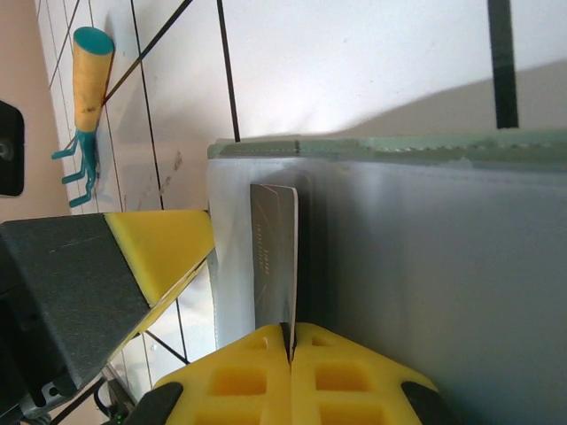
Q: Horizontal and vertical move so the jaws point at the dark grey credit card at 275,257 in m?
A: 0.005 m left / 0.016 m up
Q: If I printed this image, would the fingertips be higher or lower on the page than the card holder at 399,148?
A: lower
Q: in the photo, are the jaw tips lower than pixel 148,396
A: no
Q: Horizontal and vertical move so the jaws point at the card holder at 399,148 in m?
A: 0.026 m right / 0.049 m up
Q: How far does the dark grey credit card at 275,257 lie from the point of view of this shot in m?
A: ~0.103 m
